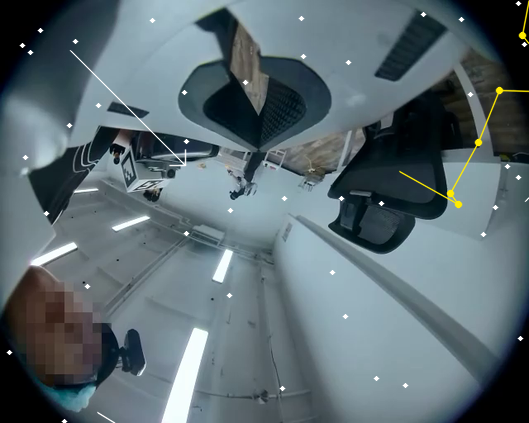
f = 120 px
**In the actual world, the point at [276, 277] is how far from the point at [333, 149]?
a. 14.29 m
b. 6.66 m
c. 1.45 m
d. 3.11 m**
d.

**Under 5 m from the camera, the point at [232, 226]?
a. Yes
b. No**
a.

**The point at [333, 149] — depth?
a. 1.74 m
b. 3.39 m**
a.

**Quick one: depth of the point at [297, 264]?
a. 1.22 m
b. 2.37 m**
b.

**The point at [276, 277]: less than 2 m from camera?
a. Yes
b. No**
b.

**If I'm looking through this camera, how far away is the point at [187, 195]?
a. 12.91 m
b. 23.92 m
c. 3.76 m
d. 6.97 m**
c.

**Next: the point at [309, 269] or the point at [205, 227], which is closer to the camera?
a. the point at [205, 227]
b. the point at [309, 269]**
b.

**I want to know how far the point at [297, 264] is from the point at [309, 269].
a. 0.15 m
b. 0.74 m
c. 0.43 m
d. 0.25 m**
c.

